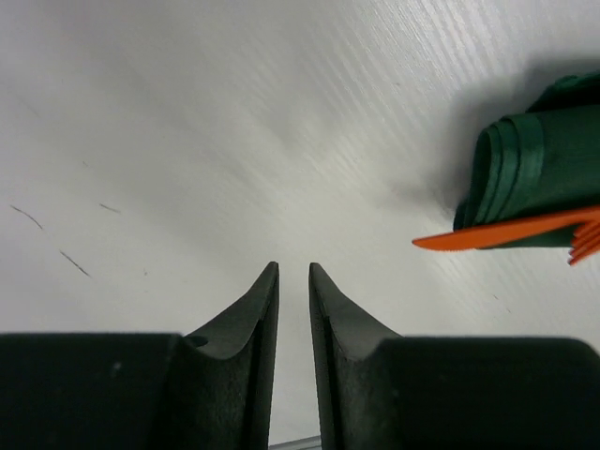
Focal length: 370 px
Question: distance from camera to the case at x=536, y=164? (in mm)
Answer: 133 mm, roughly.

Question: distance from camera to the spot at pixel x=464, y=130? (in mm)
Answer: 155 mm, roughly.

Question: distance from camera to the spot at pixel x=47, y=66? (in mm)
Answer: 149 mm, roughly.

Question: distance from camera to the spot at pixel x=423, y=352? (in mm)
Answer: 33 mm, roughly.

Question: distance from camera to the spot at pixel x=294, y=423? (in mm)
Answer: 405 mm, roughly.

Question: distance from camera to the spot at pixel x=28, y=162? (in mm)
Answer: 184 mm, roughly.

